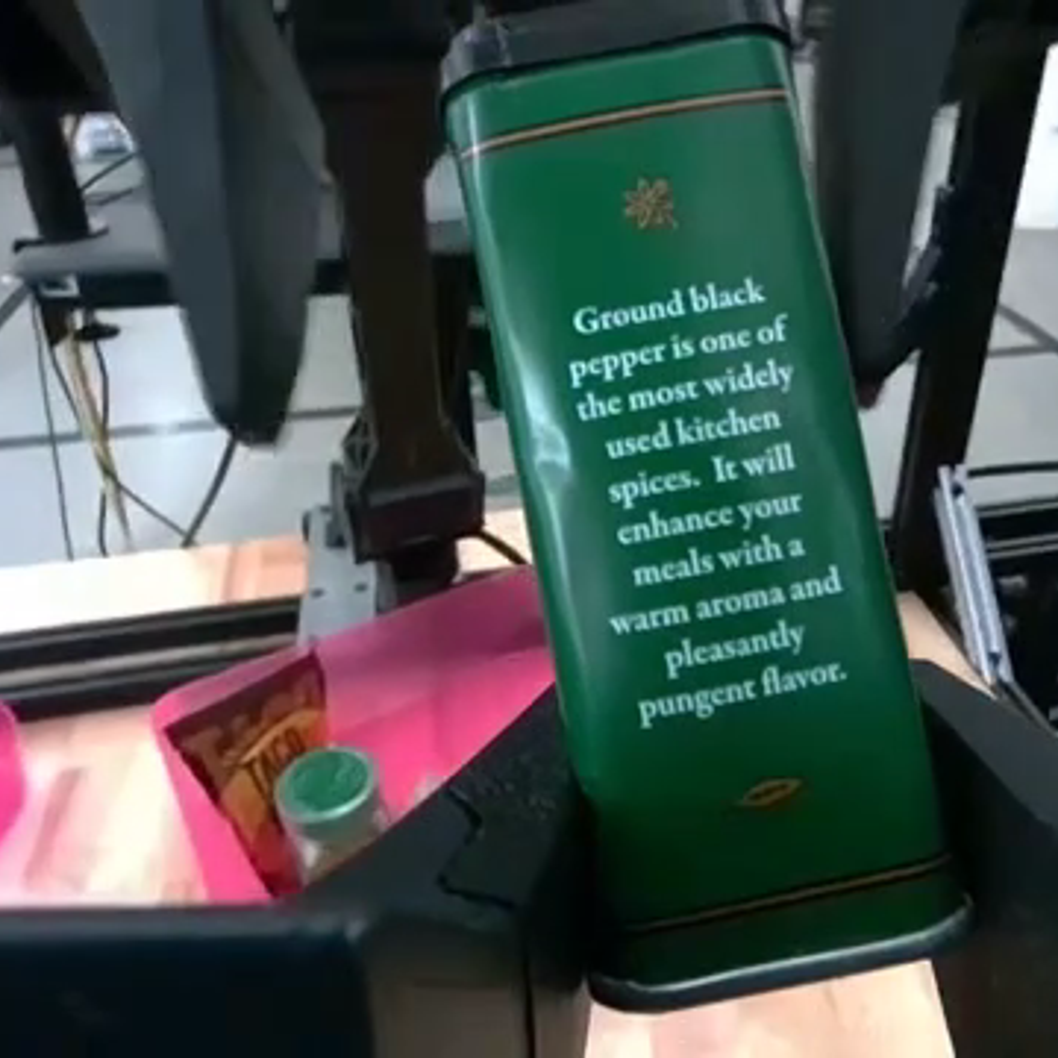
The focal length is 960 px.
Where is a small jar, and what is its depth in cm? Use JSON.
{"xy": [324, 800], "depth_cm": 40.9}
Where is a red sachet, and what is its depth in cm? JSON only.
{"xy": [251, 747], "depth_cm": 45.7}
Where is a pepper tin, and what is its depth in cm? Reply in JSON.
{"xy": [695, 515], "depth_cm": 7.4}
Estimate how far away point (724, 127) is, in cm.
7.5
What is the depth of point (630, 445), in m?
0.074
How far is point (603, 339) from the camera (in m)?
0.074
